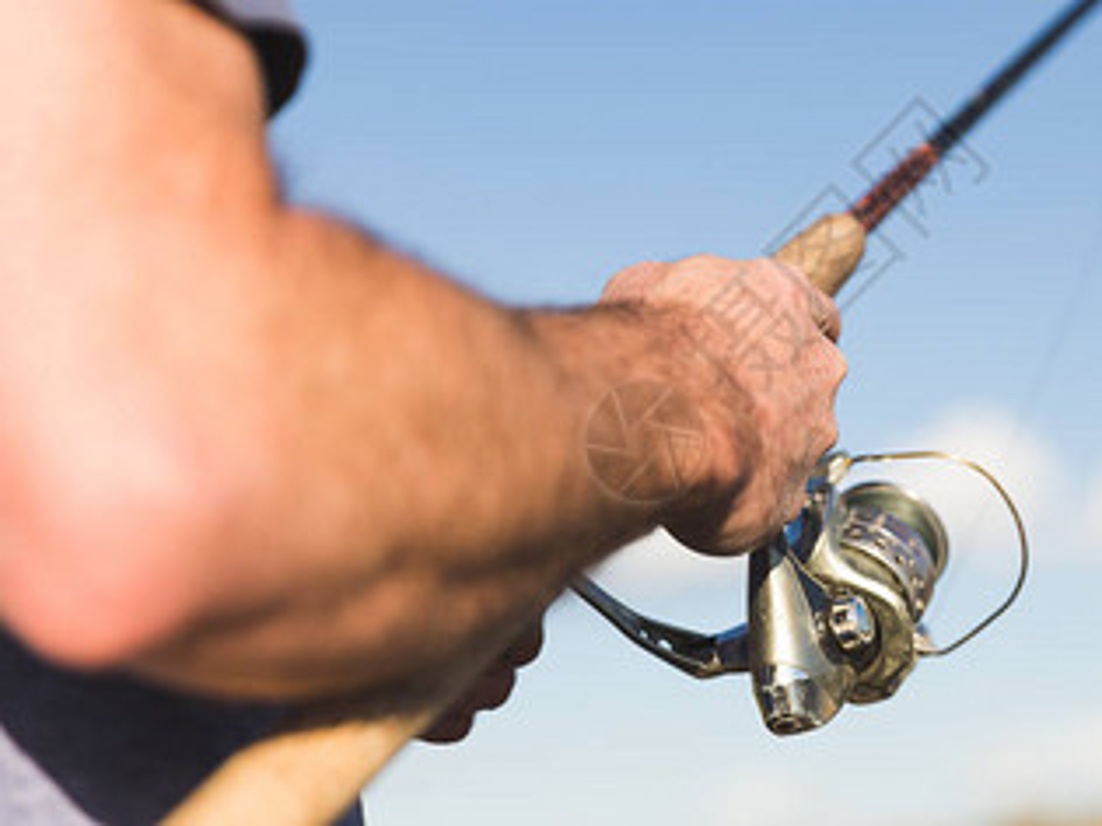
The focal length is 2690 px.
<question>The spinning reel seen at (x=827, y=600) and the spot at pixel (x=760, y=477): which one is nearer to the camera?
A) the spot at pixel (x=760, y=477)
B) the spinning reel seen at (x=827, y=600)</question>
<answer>A</answer>
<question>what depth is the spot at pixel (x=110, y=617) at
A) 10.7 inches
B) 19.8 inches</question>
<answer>B</answer>
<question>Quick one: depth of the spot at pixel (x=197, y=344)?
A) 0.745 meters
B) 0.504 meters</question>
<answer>B</answer>
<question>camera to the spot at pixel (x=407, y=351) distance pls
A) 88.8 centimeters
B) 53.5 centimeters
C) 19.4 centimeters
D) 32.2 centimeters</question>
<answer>B</answer>
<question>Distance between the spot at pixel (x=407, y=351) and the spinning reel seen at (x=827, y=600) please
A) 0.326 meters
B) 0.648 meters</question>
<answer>A</answer>
